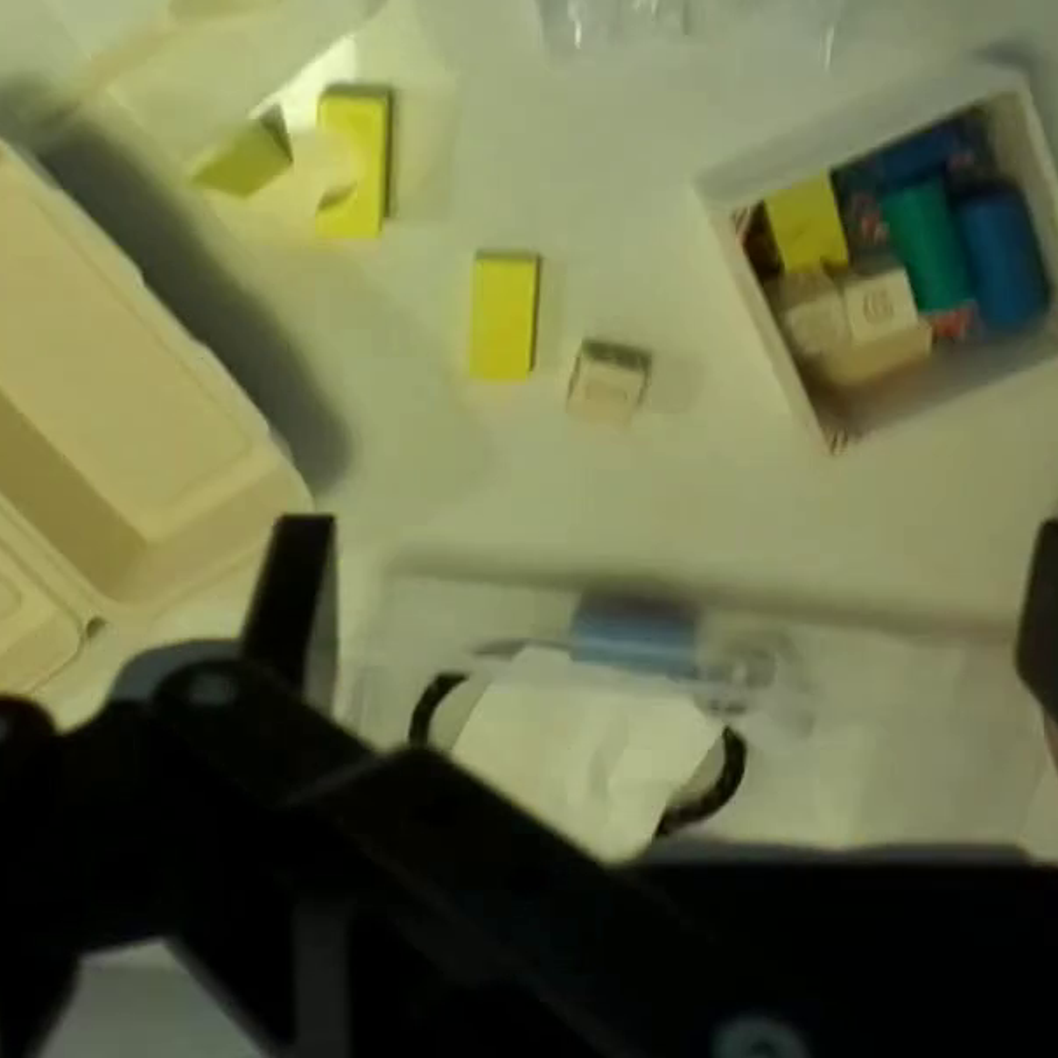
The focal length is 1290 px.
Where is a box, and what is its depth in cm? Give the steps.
Pixel: (843, 412)
Edges: (848, 110), (962, 395)
Size in the image = sqrt((962 - 848)^2 + (395 - 110)^2) = 307 px
Actual size ≈ 14.0 cm
Depth = focal length * actual size / size in the image = 1290 * 14.0 / 307 = 58.8 cm
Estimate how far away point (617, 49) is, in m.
0.567
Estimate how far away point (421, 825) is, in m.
0.090
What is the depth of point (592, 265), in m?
0.607
